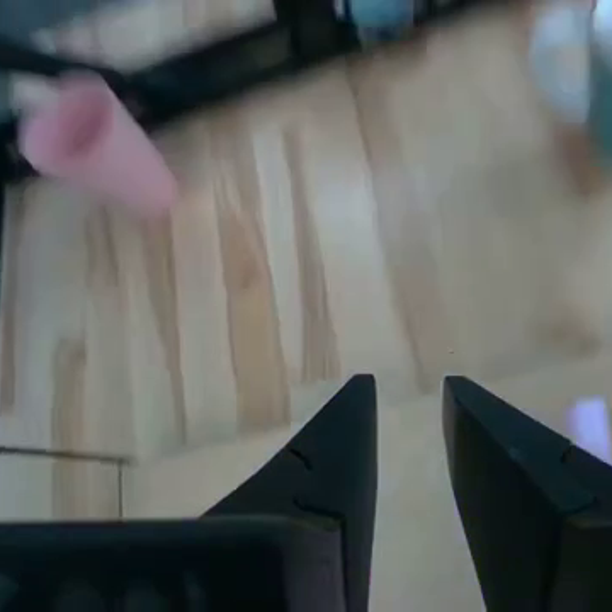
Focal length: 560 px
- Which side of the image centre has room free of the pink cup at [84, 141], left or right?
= right
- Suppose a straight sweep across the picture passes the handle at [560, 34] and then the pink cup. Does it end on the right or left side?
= left
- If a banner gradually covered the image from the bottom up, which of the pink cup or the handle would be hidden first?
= the pink cup
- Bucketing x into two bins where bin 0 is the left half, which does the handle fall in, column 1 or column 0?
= column 1
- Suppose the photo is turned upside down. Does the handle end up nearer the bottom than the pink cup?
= yes
